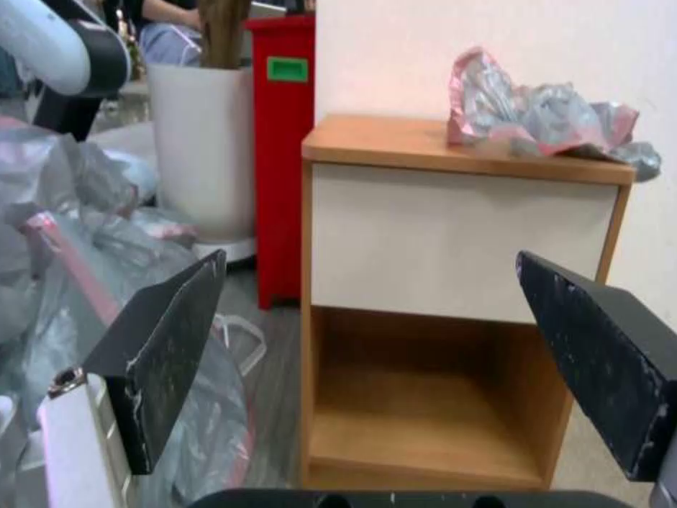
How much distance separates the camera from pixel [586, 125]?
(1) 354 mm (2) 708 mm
1

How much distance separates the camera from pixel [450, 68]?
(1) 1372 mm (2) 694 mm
2

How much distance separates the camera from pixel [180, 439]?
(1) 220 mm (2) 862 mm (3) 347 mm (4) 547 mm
4

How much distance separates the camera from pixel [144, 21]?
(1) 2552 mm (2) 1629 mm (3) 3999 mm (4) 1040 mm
2

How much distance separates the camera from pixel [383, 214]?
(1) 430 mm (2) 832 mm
1

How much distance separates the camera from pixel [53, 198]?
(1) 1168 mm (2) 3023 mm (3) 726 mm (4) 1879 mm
3

